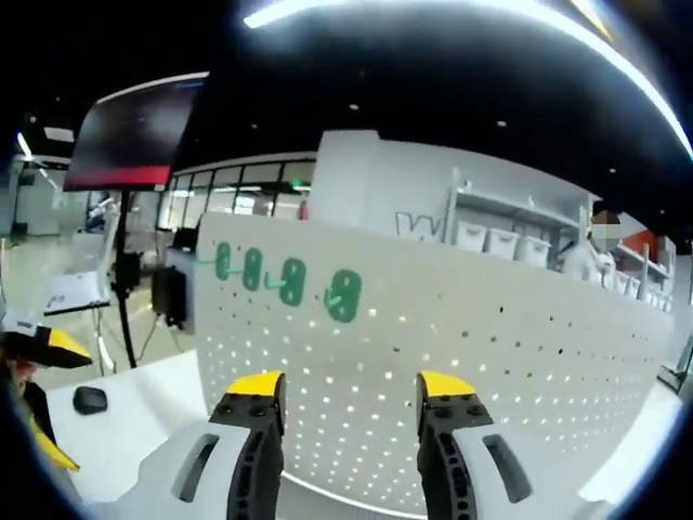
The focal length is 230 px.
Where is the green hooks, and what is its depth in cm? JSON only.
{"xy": [344, 295], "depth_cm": 19.0}
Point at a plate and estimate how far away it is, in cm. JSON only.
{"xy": [520, 358], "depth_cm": 14.2}
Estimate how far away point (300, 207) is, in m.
2.628
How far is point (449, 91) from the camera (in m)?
1.466
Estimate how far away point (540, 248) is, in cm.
152.4
